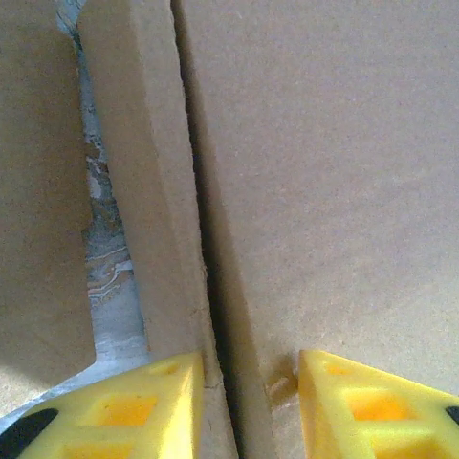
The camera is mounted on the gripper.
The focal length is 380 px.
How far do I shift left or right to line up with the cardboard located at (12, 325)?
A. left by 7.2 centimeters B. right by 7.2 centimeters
A.

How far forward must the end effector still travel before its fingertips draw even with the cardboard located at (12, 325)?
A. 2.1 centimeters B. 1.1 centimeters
A.

